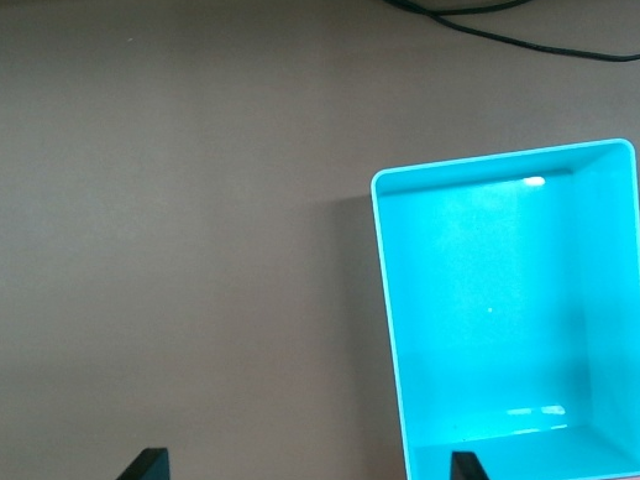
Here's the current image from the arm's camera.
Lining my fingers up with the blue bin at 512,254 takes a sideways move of 20cm right.
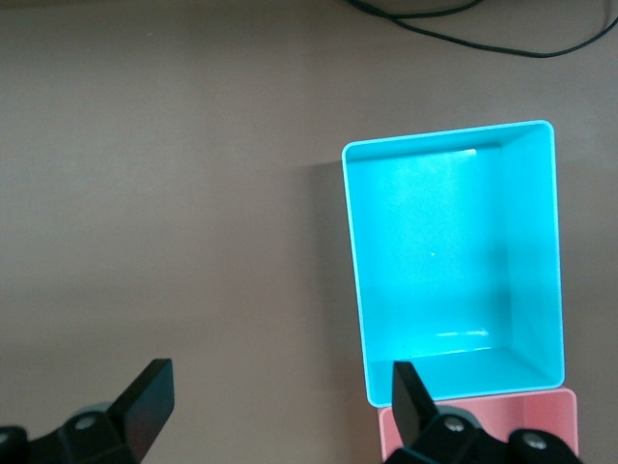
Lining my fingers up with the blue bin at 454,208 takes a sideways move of 22cm right.
